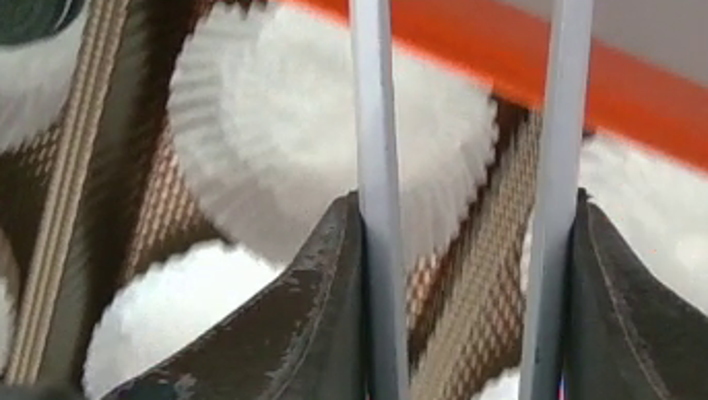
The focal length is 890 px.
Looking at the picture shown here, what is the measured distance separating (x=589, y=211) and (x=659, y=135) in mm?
59

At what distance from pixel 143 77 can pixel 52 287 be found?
0.204ft

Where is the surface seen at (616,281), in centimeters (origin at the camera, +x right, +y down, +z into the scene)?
(3.1, 1.0, 10.4)

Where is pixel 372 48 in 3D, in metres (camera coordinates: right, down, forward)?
(0.003, -0.022, 0.125)

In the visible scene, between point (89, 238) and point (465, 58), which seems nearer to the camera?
point (465, 58)

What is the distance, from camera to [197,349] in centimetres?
9.1

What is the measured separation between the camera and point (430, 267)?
0.795ft

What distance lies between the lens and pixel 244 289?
0.273m

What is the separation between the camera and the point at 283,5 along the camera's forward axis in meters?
0.236

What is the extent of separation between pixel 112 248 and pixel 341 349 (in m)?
0.183

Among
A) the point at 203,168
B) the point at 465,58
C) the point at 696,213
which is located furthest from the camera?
the point at 203,168

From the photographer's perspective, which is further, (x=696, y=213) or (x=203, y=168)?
(x=203, y=168)

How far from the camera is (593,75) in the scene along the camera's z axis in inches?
7.94

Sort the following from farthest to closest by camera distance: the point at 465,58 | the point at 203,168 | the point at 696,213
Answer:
the point at 203,168
the point at 696,213
the point at 465,58

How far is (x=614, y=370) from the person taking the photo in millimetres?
91

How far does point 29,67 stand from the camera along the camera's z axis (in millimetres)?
261

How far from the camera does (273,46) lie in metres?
0.246

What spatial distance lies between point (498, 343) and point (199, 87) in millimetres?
111

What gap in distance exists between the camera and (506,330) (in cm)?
25.6

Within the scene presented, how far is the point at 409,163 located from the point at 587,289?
0.141 m

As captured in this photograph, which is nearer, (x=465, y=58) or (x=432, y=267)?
(x=465, y=58)

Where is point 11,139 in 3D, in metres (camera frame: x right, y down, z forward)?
(-0.094, -0.018, 0.262)

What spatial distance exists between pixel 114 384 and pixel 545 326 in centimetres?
19.6
